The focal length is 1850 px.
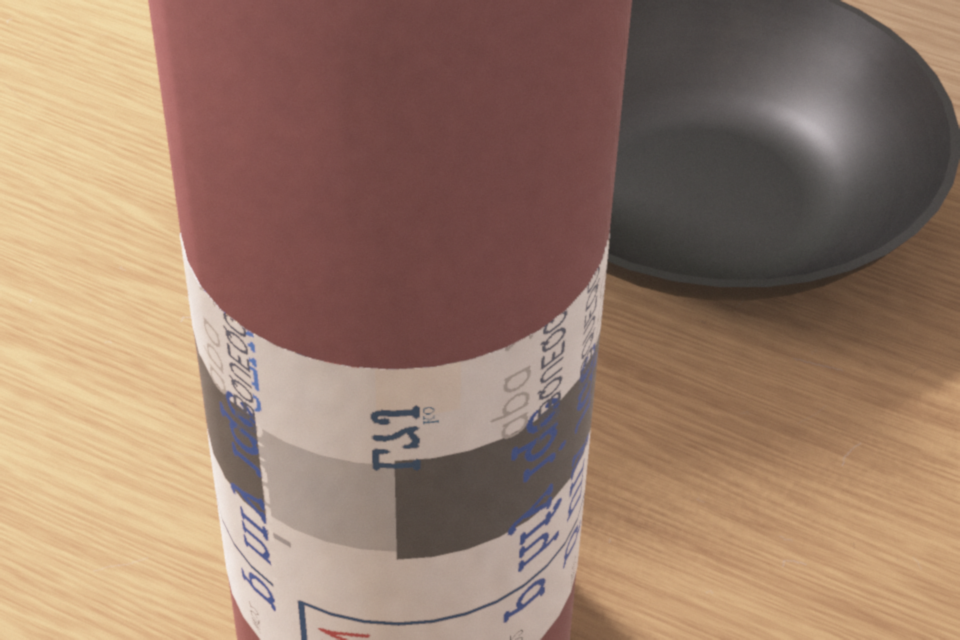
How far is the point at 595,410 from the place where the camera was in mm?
547

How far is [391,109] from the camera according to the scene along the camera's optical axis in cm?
30.2

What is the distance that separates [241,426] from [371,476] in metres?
0.030

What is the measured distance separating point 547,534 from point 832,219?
0.733ft

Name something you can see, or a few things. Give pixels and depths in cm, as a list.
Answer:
- bowl (771, 147): 62.2 cm

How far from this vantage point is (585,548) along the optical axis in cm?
51.2

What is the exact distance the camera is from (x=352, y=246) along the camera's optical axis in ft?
1.069

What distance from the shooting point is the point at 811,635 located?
0.494 metres

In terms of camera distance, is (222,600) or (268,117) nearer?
(268,117)

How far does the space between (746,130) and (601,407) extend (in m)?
0.132

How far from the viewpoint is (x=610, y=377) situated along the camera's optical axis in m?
0.556

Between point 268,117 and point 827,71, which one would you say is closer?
point 268,117

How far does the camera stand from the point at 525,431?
0.377 m

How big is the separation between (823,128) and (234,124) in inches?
13.56

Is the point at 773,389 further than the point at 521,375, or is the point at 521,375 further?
the point at 773,389

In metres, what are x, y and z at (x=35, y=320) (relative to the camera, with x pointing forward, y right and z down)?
(0.567, -0.136, 0.000)

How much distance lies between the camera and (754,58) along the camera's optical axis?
634mm

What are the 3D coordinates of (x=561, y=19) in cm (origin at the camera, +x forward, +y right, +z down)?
(30.3, 1.3, -4.9)
